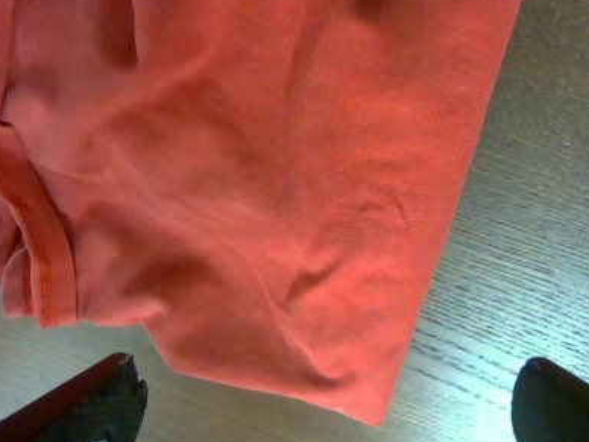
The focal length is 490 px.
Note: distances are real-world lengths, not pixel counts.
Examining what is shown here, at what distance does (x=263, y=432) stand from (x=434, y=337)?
0.110 metres

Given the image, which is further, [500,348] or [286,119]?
[500,348]

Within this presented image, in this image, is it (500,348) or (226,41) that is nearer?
(226,41)

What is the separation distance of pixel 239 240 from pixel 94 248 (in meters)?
0.072

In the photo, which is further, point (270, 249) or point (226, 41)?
point (270, 249)

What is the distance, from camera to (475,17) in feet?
0.455

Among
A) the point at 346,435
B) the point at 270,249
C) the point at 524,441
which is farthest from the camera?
the point at 346,435

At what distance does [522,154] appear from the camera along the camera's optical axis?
0.556ft

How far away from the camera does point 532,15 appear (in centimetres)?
15.1

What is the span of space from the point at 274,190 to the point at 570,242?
0.112 metres

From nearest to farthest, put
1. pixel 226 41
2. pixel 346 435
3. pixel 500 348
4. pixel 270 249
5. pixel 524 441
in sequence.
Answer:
pixel 524 441 → pixel 226 41 → pixel 270 249 → pixel 500 348 → pixel 346 435

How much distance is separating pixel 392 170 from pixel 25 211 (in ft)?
0.467

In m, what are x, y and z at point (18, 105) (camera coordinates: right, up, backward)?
(-0.096, 0.041, -0.176)

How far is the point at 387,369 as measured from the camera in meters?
0.193

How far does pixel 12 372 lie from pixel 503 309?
0.888 ft

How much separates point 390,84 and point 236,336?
0.116m

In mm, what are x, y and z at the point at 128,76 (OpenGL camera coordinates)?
(-53, 46, -159)

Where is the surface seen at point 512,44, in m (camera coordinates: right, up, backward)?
(0.072, 0.058, -0.156)

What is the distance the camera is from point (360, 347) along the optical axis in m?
0.188

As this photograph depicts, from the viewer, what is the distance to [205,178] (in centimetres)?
16.8

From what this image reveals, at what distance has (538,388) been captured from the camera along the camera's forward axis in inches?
3.31

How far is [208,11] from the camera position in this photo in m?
0.150

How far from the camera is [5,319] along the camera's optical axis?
0.915ft
